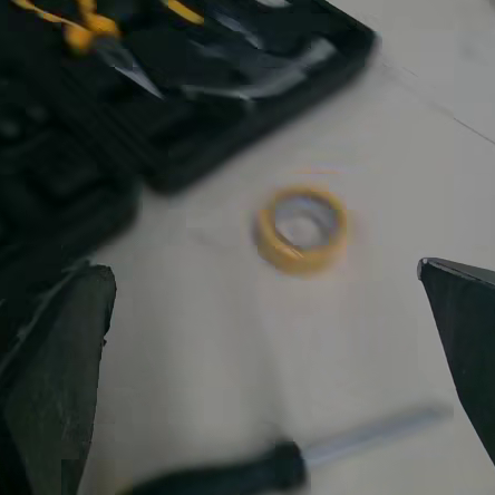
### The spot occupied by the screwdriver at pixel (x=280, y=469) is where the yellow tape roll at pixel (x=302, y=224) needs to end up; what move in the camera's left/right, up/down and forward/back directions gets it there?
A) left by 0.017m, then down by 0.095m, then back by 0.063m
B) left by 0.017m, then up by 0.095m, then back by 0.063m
A

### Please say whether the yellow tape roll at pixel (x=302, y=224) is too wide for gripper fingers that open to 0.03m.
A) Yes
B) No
A

